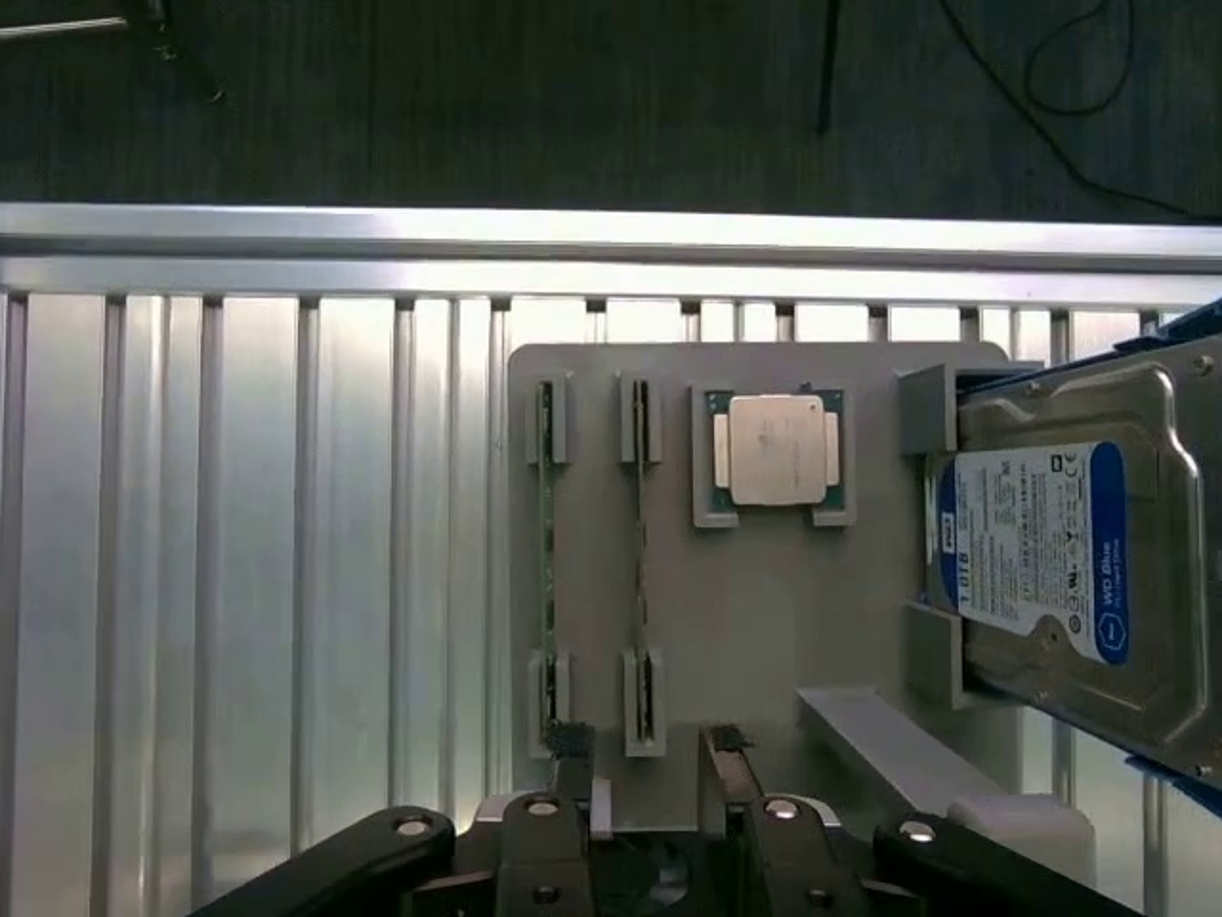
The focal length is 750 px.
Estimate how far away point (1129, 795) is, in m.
0.317
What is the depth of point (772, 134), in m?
1.179
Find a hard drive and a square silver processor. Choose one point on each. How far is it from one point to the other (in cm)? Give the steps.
Hard drive: at (1075, 511), depth ≈ 21.0 cm
Square silver processor: at (778, 430), depth ≈ 29.4 cm
Offset in the image plane ≈ 7.1 cm
Depth offset = 29.4 - 21.0 = 8.4 cm
Distance = √(offset in the image plane² + depth offset²) = √(7.1² + 8.4²) = 11.0 cm
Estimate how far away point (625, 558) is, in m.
0.303
